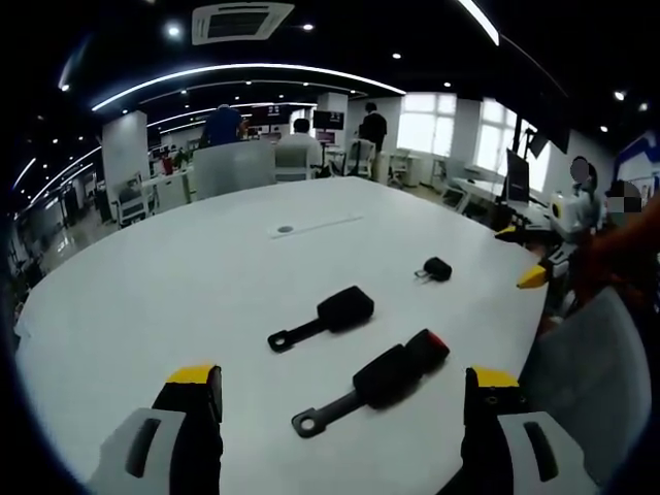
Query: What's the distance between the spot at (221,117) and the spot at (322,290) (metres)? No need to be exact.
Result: 2.7 meters
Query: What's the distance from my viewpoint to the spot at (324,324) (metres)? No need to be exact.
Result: 0.3 meters
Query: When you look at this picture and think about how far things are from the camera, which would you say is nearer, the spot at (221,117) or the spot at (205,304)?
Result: The spot at (205,304)
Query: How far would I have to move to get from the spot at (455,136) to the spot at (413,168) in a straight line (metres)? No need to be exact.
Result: 1.2 meters
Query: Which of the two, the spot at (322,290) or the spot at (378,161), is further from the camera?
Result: The spot at (378,161)
